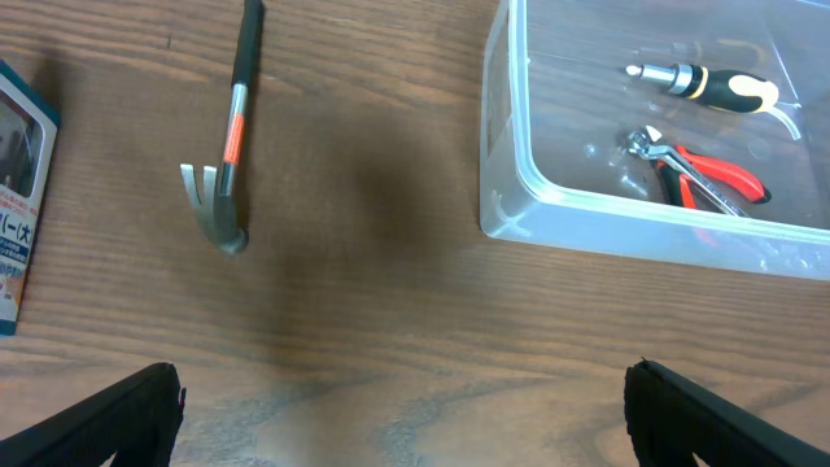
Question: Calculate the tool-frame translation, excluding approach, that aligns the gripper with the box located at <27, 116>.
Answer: Left: 215 mm, up: 29 mm

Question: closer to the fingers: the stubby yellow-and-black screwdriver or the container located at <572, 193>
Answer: The container

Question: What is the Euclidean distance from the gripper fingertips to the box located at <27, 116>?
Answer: 272 mm

